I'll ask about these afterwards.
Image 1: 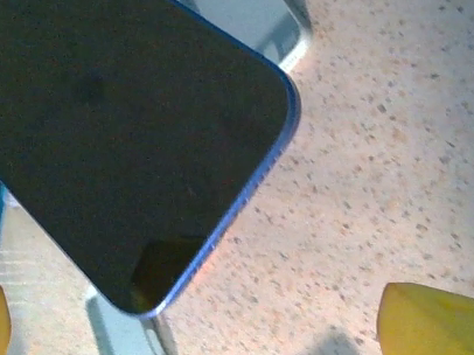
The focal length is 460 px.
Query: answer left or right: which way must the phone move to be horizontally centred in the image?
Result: right
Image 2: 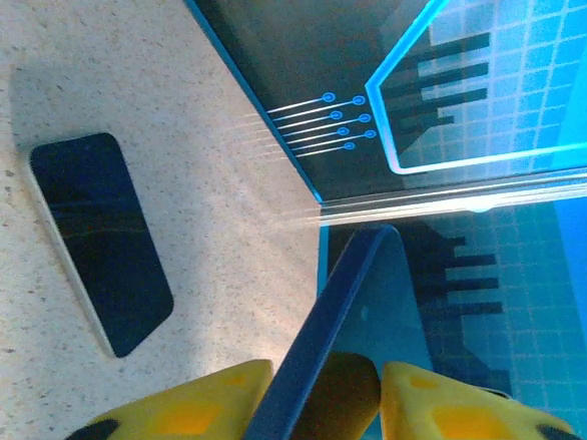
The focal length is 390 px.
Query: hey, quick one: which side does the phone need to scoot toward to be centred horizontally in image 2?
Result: right
